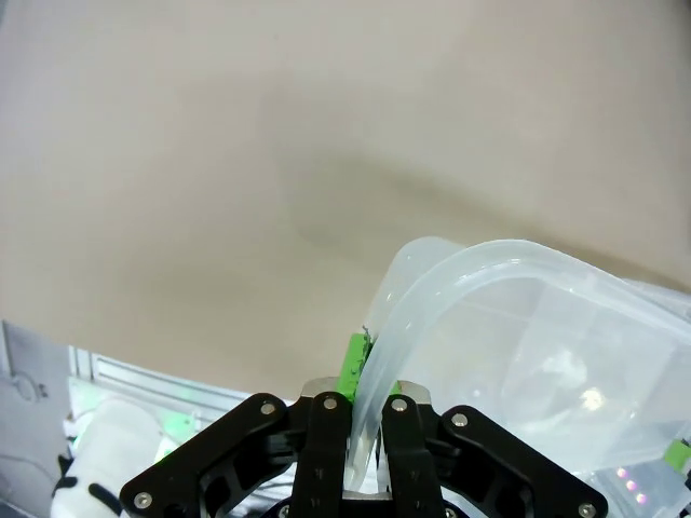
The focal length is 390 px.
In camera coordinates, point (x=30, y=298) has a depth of 341 mm.
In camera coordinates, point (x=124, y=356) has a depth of 367 mm.
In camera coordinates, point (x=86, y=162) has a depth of 301 mm.
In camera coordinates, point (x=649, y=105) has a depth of 306 mm.
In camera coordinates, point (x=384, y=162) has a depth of 319 mm.
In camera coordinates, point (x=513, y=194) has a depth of 333 mm.
